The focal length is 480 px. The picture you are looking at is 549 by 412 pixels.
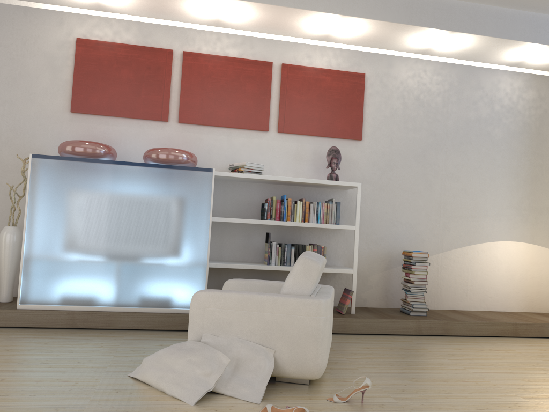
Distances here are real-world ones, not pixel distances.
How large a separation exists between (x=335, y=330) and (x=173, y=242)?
181 centimetres

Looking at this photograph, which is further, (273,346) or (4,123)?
(4,123)

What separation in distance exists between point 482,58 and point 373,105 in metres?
1.49

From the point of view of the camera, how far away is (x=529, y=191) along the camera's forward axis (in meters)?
6.00

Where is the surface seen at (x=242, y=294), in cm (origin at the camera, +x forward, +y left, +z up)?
(310, 21, -58)

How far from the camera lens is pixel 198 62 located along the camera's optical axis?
5253 millimetres

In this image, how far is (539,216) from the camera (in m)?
6.01

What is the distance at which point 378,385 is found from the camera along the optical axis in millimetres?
3189

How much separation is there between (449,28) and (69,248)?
4.44 meters

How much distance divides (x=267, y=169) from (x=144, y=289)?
6.25 ft

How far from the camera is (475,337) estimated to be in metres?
4.98

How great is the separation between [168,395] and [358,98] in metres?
4.01

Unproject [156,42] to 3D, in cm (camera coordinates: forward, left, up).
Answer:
(521, 130, 180)

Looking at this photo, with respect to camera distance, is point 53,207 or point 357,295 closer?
point 53,207

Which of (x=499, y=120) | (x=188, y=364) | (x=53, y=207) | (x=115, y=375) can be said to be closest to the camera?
(x=188, y=364)

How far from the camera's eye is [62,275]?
431cm

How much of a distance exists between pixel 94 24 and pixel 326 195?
3.14 m

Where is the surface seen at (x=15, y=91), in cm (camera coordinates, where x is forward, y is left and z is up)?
(493, 269, 119)

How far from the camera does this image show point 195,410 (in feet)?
8.46

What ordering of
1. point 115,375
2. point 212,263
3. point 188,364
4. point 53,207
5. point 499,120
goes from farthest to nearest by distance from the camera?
point 499,120 > point 212,263 > point 53,207 > point 115,375 > point 188,364

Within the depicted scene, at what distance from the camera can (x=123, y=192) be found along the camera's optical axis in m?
4.44

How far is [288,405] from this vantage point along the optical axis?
8.99 feet
